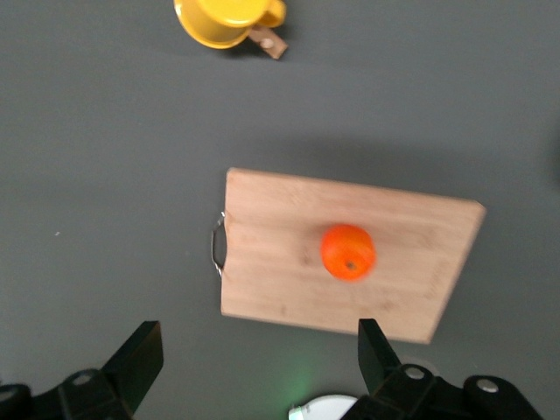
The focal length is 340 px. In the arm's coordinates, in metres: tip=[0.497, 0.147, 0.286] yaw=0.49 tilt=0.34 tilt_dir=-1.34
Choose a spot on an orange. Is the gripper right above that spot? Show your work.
Orange: pixel (348, 257)
Going straight down, the gripper lands at: (294, 168)
Error right in the image ≈ 0.069 m
Error up in the image ≈ -0.092 m
Image right, in the arm's axes = (cos(yaw), sin(yaw)) = (cos(0.49), sin(0.49)) = (0.882, 0.471)
Image up, in the arm's axes = (-sin(yaw), cos(yaw)) = (-0.471, 0.882)
Move = error right × image right + error up × image up = 0.069 × (0.882, 0.471) + (-0.092) × (-0.471, 0.882) = (0.104, -0.049) m
New position = tip + move = (0.497, 0.147) + (0.104, -0.049) = (0.601, 0.098) m
Distance to move = √(0.104² + (-0.049)²) = 0.115 m
Lined up (within 0.02 m)? 0.115 ≥ 0.02, so no
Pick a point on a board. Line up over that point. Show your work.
Board: pixel (276, 280)
Going straight down, the gripper lands at: (294, 168)
Error right in the image ≈ -0.026 m
Error up in the image ≈ -0.168 m
Image right, in the arm's axes = (cos(yaw), sin(yaw)) = (cos(0.49), sin(0.49)) = (0.882, 0.471)
Image up, in the arm's axes = (-sin(yaw), cos(yaw)) = (-0.471, 0.882)
Move = error right × image right + error up × image up = -0.026 × (0.882, 0.471) + (-0.168) × (-0.471, 0.882) = (0.056, -0.160) m
New position = tip + move = (0.497, 0.147) + (0.056, -0.160) = (0.553, -0.013) m
Distance to move = √(0.056² + (-0.160)²) = 0.170 m
Lined up already (within 0.02 m)? 0.170 ≥ 0.02, so no
